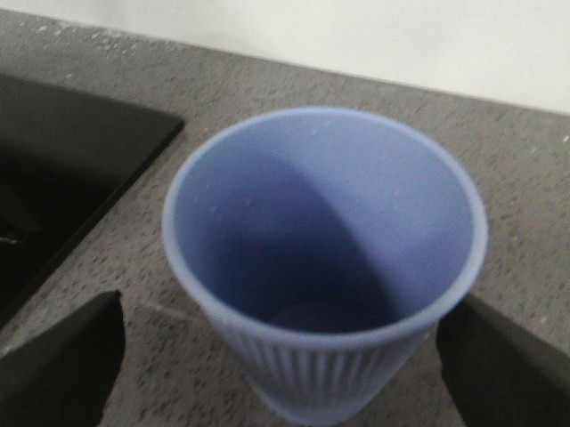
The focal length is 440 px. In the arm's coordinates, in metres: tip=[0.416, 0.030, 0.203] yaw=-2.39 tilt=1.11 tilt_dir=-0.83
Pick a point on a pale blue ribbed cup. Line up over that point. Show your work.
Pale blue ribbed cup: at (325, 230)
Going straight down, the gripper lands at: (289, 398)
Gap right in the picture ≈ 0.015 m
Gap up in the picture ≈ 0.056 m
Picture right, in the arm's axes = (cos(yaw), sin(yaw)) = (cos(-2.39), sin(-2.39)) = (-0.731, -0.683)
Picture up, in the arm's axes = (-sin(yaw), cos(yaw)) = (0.683, -0.731)
Move = gap right × picture right + gap up × picture up = 0.015 × (-0.731, -0.683) + 0.056 × (0.683, -0.731) = (0.027, -0.051) m
Target = tip + move = (0.416, 0.030) + (0.027, -0.051) = (0.443, -0.021) m
Distance to move = √(0.027² + (-0.051)²) = 0.058 m
Lined up already (within 0.02 m)? 0.058 ≥ 0.02, so no
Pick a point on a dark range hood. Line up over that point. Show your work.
Dark range hood: at (74, 147)
Going straight down, the gripper lands at: (289, 398)
Gap right in the picture ≈ -0.139 m
Gap up in the picture ≈ 0.171 m
Picture right, in the arm's axes = (cos(yaw), sin(yaw)) = (cos(-2.39), sin(-2.39)) = (-0.731, -0.683)
Picture up, in the arm's axes = (-sin(yaw), cos(yaw)) = (0.683, -0.731)
Move = gap right × picture right + gap up × picture up = -0.139 × (-0.731, -0.683) + 0.171 × (0.683, -0.731) = (0.218, -0.030) m
Target = tip + move = (0.416, 0.030) + (0.218, -0.030) = (0.634, 0.000) m
Distance to move = √(0.218² + (-0.030)²) = 0.220 m
Lined up already (within 0.02 m)? 0.220 ≥ 0.02, so no
